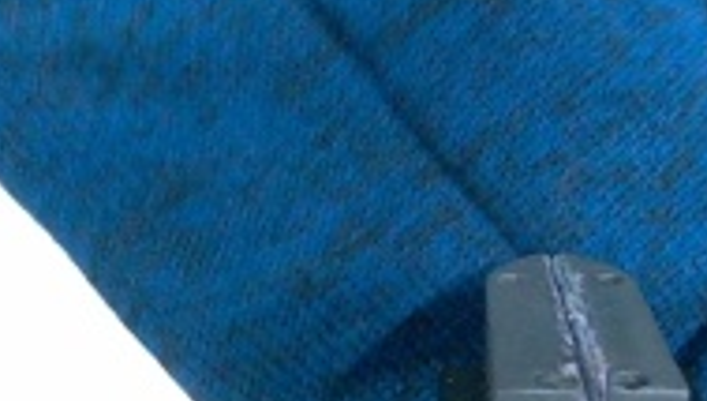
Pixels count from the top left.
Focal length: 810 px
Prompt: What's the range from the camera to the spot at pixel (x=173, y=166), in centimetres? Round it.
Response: I'd say 11 cm.

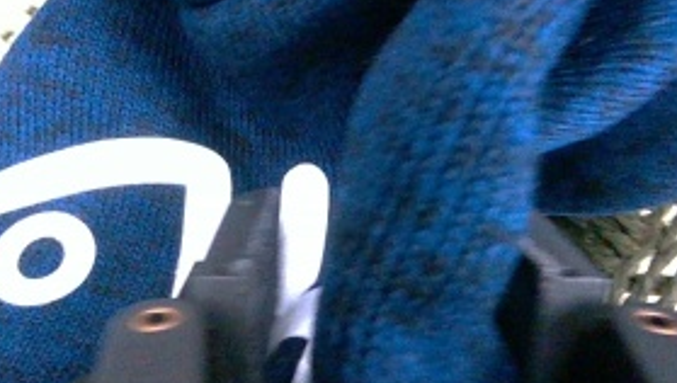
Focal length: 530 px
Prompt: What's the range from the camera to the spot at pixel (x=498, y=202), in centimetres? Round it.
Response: I'd say 7 cm.

